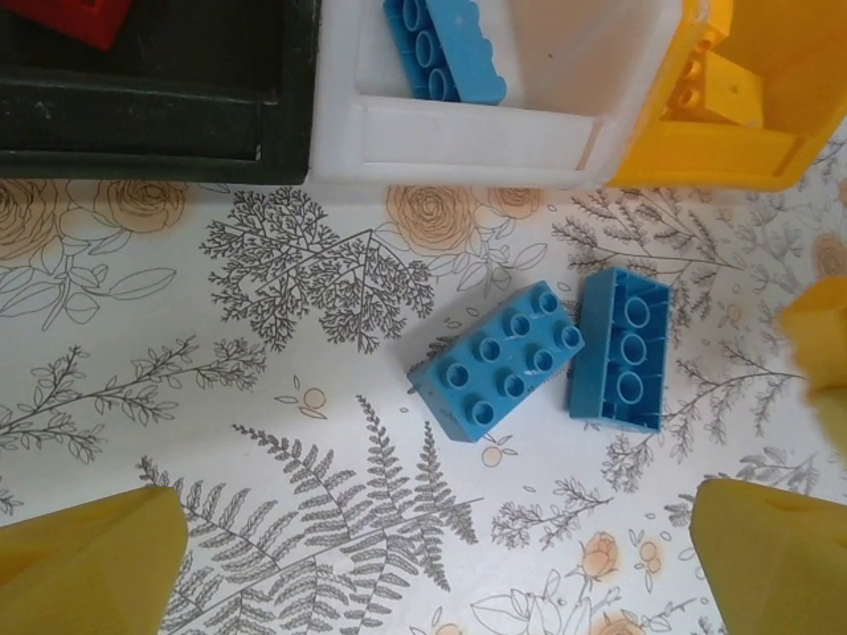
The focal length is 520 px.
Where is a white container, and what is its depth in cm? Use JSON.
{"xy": [577, 62], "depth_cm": 20.7}
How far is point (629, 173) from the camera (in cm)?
21.0
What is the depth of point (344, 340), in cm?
19.0
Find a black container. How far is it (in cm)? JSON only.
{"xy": [201, 91], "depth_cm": 14.1}
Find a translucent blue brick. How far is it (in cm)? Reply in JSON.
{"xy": [618, 373], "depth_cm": 20.7}
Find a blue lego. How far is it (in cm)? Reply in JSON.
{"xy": [516, 349], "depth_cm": 19.3}
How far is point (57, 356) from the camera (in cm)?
15.6
